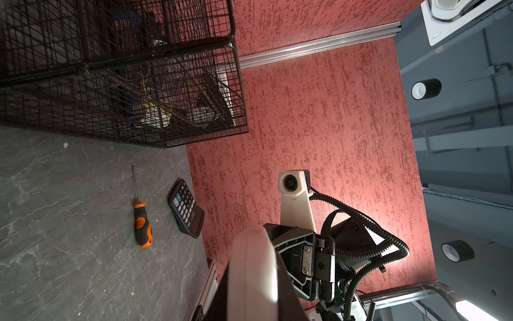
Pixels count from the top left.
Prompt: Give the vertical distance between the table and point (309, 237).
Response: 296 mm

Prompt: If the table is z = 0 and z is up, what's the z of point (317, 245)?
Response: 306 mm

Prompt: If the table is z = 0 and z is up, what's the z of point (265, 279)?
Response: 244 mm

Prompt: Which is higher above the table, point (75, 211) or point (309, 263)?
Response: point (309, 263)

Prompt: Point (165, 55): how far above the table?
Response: 201 mm

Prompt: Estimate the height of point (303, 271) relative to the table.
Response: 280 mm

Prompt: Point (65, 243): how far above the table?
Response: 0 mm

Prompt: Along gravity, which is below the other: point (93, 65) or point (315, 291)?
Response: point (93, 65)

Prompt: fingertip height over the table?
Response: 237 mm

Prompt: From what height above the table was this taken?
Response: 247 mm

